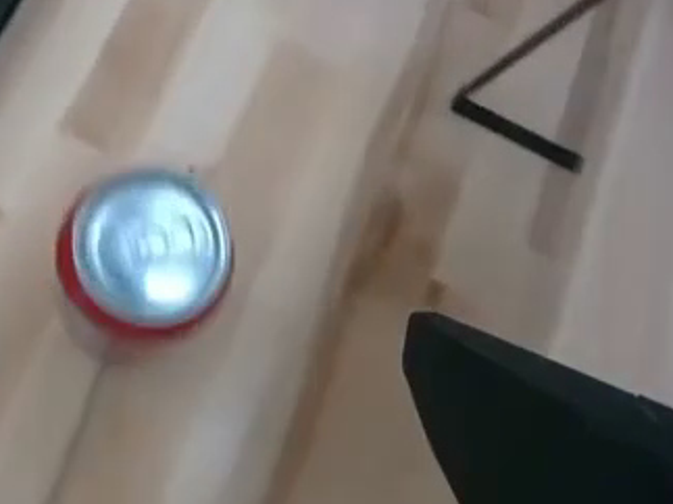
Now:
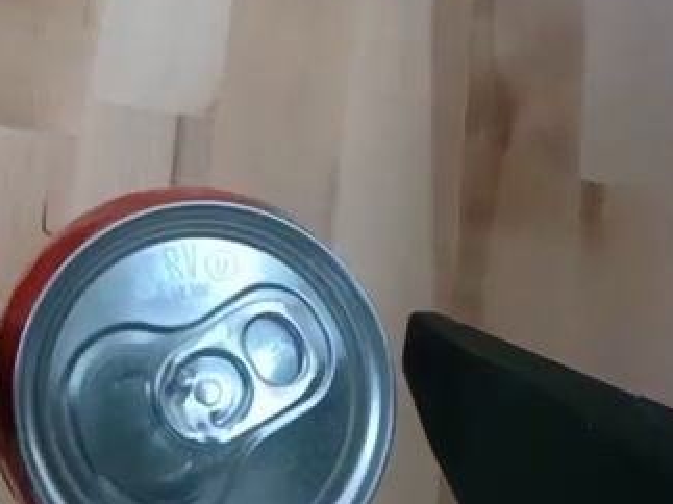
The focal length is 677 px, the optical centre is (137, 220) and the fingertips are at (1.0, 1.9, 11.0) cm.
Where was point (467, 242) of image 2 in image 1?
[345, 297]
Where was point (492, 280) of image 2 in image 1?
[355, 326]
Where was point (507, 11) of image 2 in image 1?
[413, 163]
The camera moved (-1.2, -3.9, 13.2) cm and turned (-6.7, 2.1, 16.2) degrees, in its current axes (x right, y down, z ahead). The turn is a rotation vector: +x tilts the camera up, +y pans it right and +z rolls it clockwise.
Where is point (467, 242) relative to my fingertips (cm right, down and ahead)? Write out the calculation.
Same point in image 1: (345, 297)
Lens distortion: small
Without the rotation = (345, 297) rotated by (6.7, -2.1, -16.2) degrees = (320, 161)
Parallax in x = 320 − 467 = -147 px
Pixels from centre = 320 − 137 = 183 px
Depth = (focal length × move right − pixels from centre × move ahead) / parallax = (677 × (-1.2) − 183 × 13.2) / (-147) = (-812.4 − 2415.6) / (-147) = -3228 / (-147) = 22.0 cm
Right of the camera = (x − centre x) × depth / focal length = (467 − 137) × 22.0 / 677 = 10.7 cm
Down from the camera = (y − centre y) × depth / focal length = (242 − 220) × 22.0 / 677 = 0.7 cm
From the fingertips = (right, down, depth) − fingertips = (10.7, 0.7, 22.0) − (1.0, 1.9, 11.0) = (9.7, -1.2, 11.0) cm
Between the fingers? no
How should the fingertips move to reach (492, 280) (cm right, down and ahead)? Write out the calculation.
Same point in image 1: (355, 326)
Lens distortion: small
Without the rotation = (355, 326) rotated by (6.7, -2.1, -16.2) degrees = (336, 186)
Parallax in x = 336 − 492 = -156 px
Pixels from centre = 336 − 137 = 199 px
Depth = (focal length × move right − pixels from centre × move ahead) / parallax = (677 × (-1.2) − 199 × 13.2) / (-156) = (-812.4 − 2626.8) / (-156) = -3439.2 / (-156) = 22.0 cm
Right of the camera = (x − centre x) × depth / focal length = (492 − 137) × 22.0 / 677 = 11.5 cm
Down from the camera = (y − centre y) × depth / focal length = (280 − 220) × 22.0 / 677 = 1.9 cm
From the fingertips = (right, down, depth) − fingertips = (11.5, 1.9, 22.0) − (1.0, 1.9, 11.0) = (10.5, 0.0, 11.0) cm
Between the fingers? no
